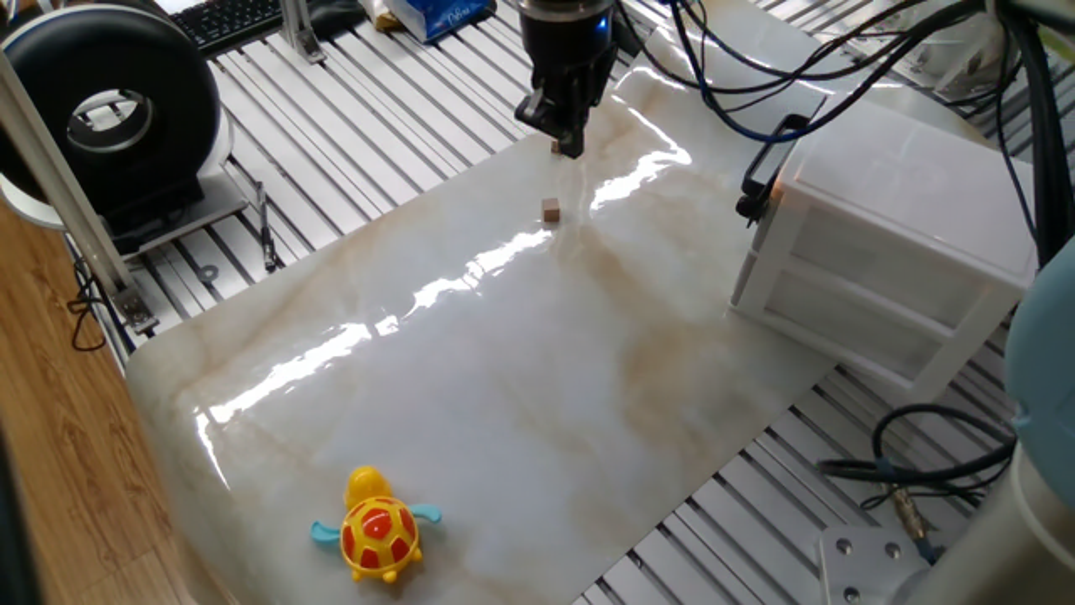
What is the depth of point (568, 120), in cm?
70.3
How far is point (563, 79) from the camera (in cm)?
66.1
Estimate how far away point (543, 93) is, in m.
0.66
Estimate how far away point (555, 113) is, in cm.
71.4
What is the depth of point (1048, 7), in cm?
35.1
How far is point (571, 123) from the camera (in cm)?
70.7
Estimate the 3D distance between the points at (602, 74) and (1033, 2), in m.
0.40
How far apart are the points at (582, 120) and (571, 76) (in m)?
0.07
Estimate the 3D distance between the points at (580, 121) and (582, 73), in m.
0.06
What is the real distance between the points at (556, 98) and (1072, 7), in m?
0.40
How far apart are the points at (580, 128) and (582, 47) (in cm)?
11.3
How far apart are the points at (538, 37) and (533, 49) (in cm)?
1.5
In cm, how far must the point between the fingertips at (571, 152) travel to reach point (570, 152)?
1.6
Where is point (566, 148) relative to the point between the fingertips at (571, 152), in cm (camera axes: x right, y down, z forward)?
-0.6, 0.1, -2.1
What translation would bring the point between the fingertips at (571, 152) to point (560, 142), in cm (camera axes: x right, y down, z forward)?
-1.2, -0.5, -2.2
